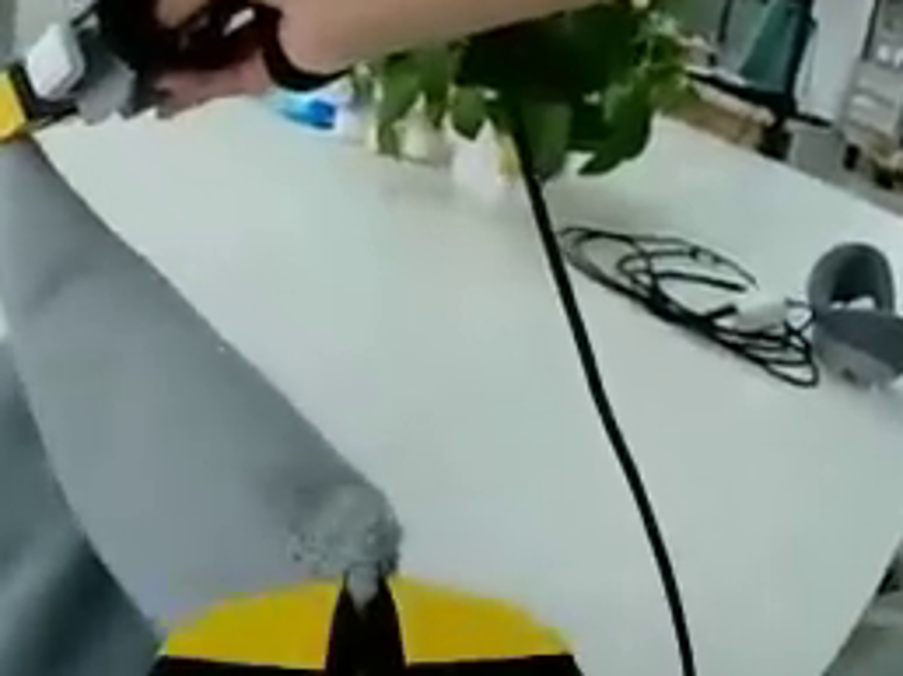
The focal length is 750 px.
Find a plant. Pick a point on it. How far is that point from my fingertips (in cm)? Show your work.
Where the fingertips would meet: at (378, 533), depth: about 12.4 cm
Plant: at (586, 75), depth: about 72.0 cm
Ahead = object depth - fingertip depth = 72.0 - 12.4 = 59.6 cm
Right of the fingertips: about 19.7 cm
Down from the fingertips: about -22.3 cm
Straight-line distance = sqrt(ahead^2 + right^2 + down^2) = sqrt(59.6^2 + 19.7^2 + (-22.3)^2) = 66.6 cm
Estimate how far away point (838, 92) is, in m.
5.357
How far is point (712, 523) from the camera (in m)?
0.388
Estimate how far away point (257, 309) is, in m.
0.520
